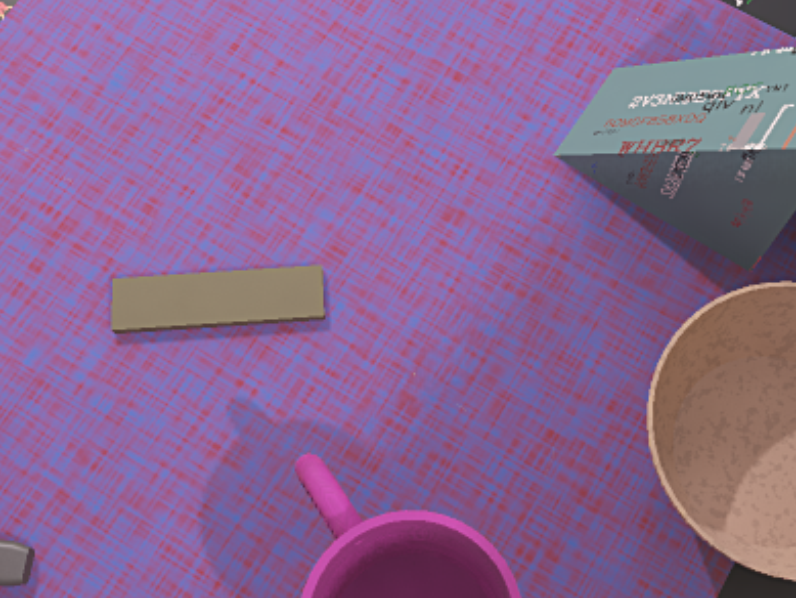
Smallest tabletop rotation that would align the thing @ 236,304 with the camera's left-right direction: 4°
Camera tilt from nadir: 20°
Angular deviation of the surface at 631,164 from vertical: 0°
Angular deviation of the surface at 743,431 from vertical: 90°
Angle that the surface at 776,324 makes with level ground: 66°
